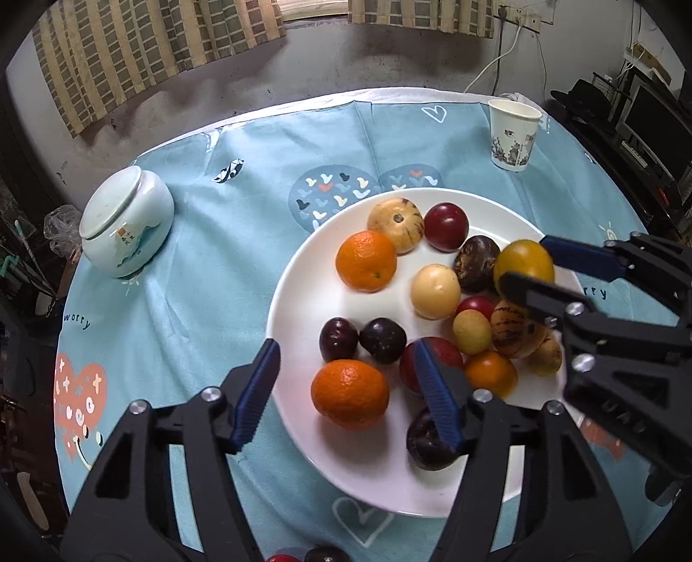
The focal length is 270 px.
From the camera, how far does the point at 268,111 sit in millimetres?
382

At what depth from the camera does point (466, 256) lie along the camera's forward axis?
18.2 centimetres

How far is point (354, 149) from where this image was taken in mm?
302

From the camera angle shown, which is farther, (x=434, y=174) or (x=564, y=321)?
(x=434, y=174)

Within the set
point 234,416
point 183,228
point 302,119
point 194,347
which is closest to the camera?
point 234,416

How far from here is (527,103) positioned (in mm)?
364

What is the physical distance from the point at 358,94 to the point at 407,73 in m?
0.556

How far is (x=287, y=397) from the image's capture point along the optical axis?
0.146 m

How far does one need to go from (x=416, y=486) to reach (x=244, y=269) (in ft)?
0.720

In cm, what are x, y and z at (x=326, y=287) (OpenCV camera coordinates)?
(-1.5, 1.0, 20.1)

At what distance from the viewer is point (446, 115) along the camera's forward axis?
0.338 metres

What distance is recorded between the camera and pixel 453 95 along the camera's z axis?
371 millimetres

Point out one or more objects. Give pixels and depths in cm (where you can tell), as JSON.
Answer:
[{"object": "dark fruit", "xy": [426, 445], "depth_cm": 12.6}, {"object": "paper cup", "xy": [513, 134], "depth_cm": 23.4}, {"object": "monitor", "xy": [649, 113]}, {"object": "orange", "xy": [349, 394], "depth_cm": 12.9}, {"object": "white plate", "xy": [303, 277], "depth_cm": 19.3}, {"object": "pale lidded jar", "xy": [126, 227], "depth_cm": 19.7}]

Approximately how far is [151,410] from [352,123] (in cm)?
37.8

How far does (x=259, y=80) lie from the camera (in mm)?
671

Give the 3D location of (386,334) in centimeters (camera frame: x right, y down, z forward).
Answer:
(2.6, 3.8, 16.4)

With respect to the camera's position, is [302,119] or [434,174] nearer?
[434,174]

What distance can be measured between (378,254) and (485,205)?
4.73 inches
